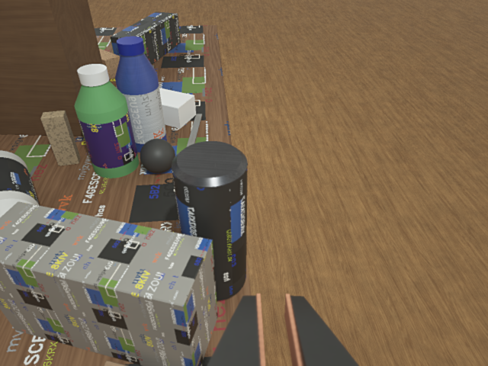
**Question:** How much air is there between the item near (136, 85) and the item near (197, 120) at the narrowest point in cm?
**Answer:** 3.0

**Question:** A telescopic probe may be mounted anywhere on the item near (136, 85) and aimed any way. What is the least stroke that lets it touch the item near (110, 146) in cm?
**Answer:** 0.7

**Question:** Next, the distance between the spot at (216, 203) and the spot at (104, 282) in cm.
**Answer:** 8.4

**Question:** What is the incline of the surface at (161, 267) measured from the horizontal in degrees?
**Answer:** 0

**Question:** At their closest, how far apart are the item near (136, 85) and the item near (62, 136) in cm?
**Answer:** 6.5

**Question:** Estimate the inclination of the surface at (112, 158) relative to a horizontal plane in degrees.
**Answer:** 90

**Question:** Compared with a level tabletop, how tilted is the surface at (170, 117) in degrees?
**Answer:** 90

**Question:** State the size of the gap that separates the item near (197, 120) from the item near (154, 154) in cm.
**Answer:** 3.4

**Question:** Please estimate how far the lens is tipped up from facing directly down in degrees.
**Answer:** 51

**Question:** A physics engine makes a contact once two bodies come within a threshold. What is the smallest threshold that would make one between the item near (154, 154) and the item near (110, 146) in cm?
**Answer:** 0.9

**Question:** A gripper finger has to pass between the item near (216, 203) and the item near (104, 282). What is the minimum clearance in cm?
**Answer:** 1.1

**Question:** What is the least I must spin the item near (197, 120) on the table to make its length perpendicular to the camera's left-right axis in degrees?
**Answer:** 2

